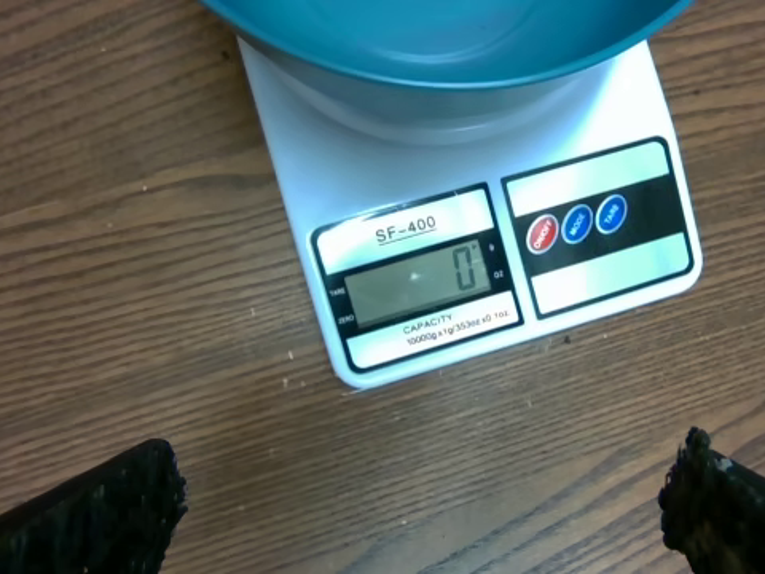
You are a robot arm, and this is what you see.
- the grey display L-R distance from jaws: 0.1 cm to the right
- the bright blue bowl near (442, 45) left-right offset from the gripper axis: 0.3 cm to the right
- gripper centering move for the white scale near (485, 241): 2.0 cm to the right and 0.2 cm up
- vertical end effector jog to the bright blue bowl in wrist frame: 6.9 cm up
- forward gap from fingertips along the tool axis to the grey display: 10.6 cm
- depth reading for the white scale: 19.6 cm
